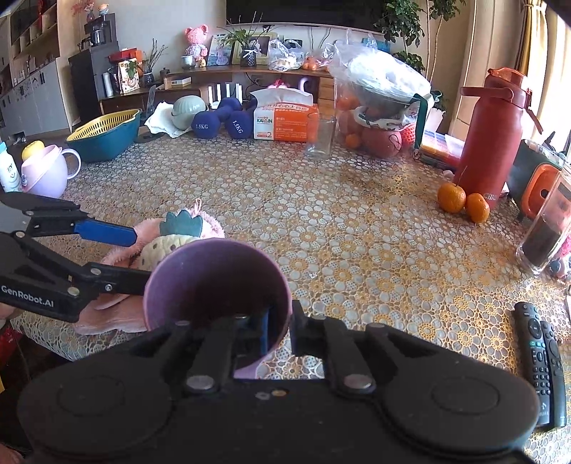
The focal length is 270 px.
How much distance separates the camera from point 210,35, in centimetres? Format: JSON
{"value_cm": 157}
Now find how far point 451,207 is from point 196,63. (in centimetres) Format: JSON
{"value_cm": 212}
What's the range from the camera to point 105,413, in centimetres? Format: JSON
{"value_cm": 4}
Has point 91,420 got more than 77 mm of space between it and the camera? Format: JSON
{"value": false}
